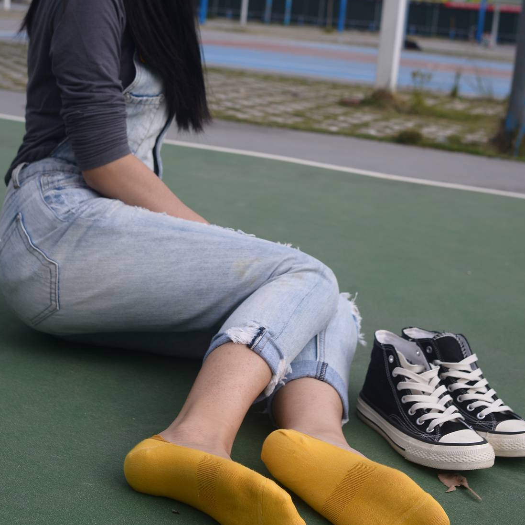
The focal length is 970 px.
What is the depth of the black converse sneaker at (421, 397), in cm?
142.3
